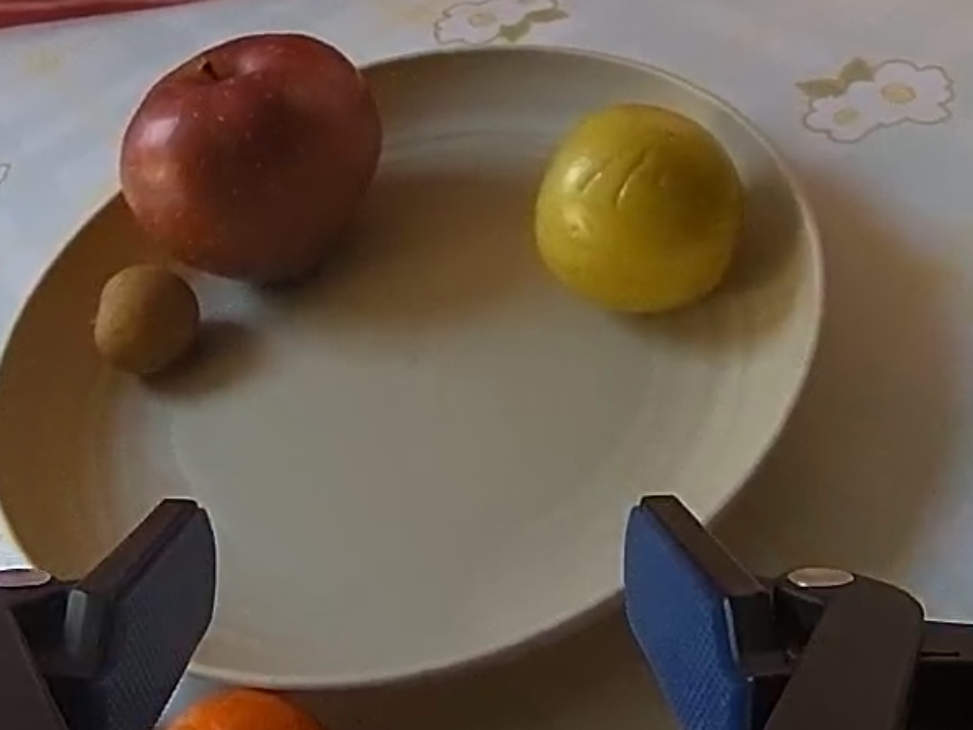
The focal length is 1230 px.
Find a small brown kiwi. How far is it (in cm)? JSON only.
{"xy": [149, 316], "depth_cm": 30.3}
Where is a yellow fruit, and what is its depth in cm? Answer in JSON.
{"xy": [641, 207], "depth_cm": 26.0}
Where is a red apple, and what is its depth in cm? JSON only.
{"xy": [255, 153], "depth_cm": 29.1}
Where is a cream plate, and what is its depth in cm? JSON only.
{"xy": [475, 533], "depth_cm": 25.1}
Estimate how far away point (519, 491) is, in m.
0.26
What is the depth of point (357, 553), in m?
0.25
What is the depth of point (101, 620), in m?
0.10
